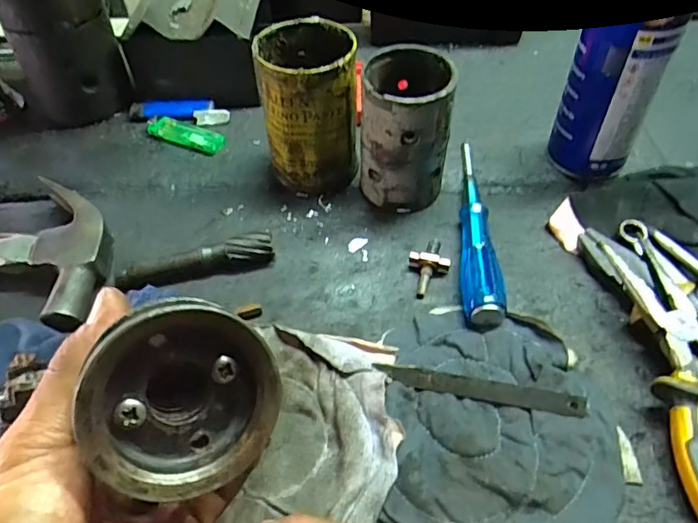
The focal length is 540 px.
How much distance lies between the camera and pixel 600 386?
0.33 meters

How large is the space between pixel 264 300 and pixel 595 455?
0.23m

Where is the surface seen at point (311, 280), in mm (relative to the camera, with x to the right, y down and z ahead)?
(-27, 14, 396)

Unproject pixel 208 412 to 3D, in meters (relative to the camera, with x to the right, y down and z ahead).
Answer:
(-0.056, 0.060, 0.214)

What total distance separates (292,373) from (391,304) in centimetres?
8.8

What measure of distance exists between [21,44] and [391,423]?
45.3 cm

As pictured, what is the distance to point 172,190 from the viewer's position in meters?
0.47

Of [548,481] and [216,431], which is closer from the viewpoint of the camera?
[216,431]

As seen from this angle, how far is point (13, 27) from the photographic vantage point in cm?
45.9

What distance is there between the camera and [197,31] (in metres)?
0.49

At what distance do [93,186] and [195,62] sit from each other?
150 mm

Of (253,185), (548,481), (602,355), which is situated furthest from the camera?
(253,185)

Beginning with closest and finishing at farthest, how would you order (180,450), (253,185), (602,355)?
(180,450)
(602,355)
(253,185)

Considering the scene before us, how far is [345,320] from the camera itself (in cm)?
37.4

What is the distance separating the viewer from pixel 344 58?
1.230 feet

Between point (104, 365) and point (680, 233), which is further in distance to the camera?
point (680, 233)

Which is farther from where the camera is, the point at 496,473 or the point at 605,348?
the point at 605,348

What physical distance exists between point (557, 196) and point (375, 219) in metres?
0.16

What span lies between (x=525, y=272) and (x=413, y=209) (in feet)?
0.34

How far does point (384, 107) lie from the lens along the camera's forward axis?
36.2cm

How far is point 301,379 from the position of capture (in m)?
0.34

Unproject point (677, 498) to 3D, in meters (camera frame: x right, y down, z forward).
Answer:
(0.172, 0.124, 0.281)

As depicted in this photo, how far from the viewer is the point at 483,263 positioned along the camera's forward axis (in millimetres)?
368
